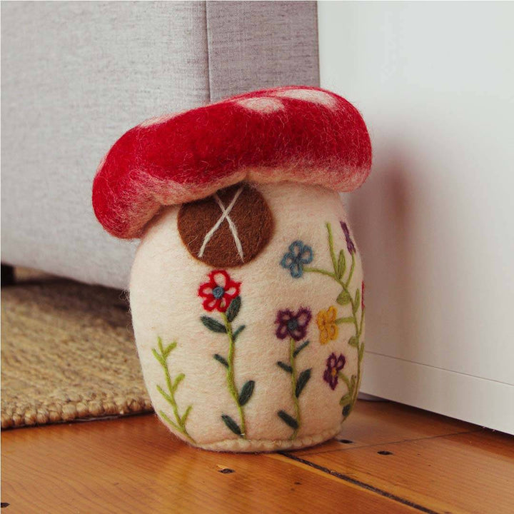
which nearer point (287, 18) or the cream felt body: The cream felt body
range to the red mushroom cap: 853 mm
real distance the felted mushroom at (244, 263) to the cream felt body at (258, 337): 55 mm
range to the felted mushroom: 886 mm
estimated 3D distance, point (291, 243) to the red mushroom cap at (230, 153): 87 mm
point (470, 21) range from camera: 944 mm
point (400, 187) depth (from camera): 1022 mm
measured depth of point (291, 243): 894 mm
